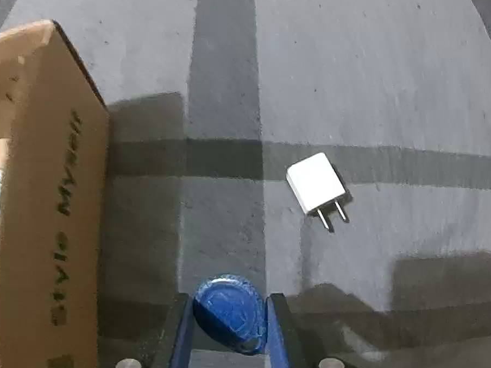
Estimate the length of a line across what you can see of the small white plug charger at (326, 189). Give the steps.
Actual size ≈ 3.2 cm
Opposite edges: (299, 205), (342, 181)
Size in the image = √((342 - 299)² + (205 - 181)²) = 49 px
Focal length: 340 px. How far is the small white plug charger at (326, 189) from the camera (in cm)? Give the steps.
Distance = focal length × actual size / size in the image = 340 × 3.2 / 49 = 22.2 cm
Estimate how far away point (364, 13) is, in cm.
24.6
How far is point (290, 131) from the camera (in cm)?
23.0
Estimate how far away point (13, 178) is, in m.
0.131
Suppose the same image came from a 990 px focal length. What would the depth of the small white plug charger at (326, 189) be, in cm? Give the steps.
Distance = focal length × actual size / size in the image = 990 × 3.2 / 49 = 64.7 cm
